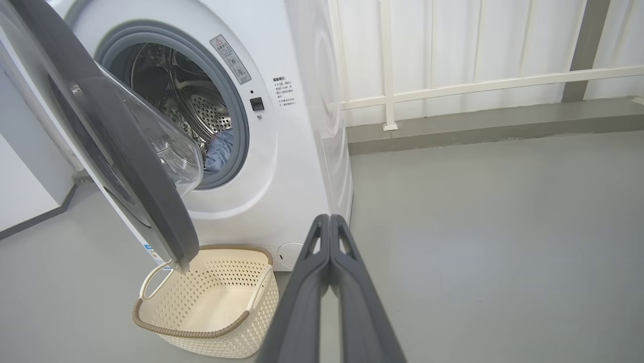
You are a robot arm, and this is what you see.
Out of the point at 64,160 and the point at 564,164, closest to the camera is the point at 564,164.
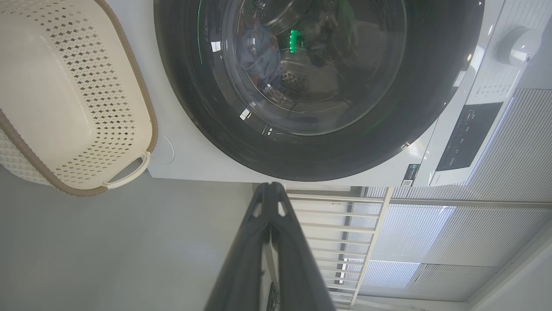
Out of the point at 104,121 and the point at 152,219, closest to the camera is the point at 104,121.
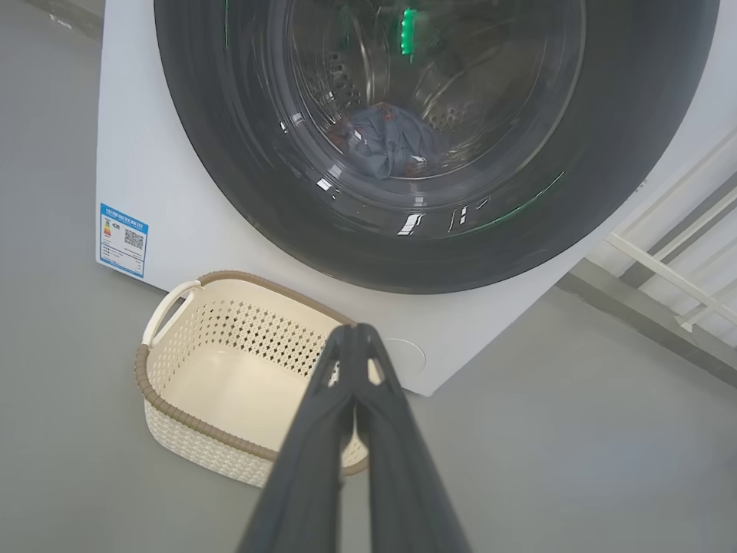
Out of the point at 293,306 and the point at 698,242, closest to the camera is the point at 293,306.
